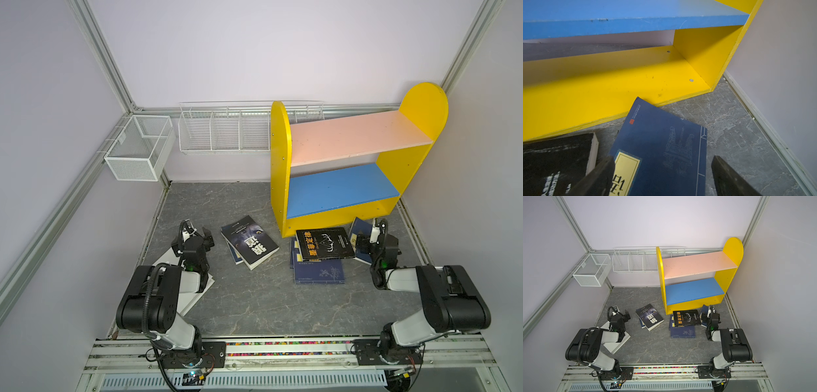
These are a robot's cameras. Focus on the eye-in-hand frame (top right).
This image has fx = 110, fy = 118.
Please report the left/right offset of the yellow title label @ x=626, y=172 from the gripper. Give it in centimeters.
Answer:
Maybe 4.2 cm to the left.
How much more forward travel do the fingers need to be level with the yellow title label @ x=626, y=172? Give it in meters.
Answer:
That'd be 0.021 m.
